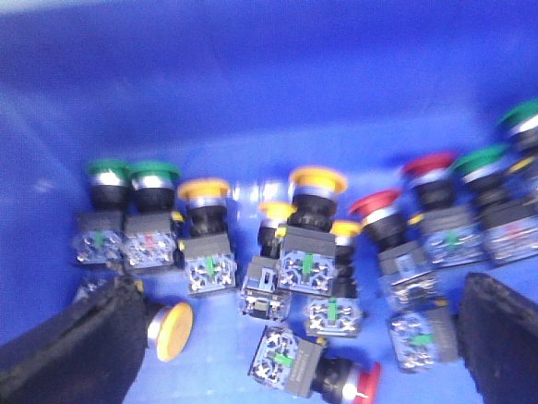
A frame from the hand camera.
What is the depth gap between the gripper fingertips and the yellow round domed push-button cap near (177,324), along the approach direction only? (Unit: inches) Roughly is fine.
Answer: 6 in
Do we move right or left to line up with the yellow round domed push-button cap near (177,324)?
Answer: Left
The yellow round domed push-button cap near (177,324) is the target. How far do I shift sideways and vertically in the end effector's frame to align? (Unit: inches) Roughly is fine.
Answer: 3 in to the left and 4 in down
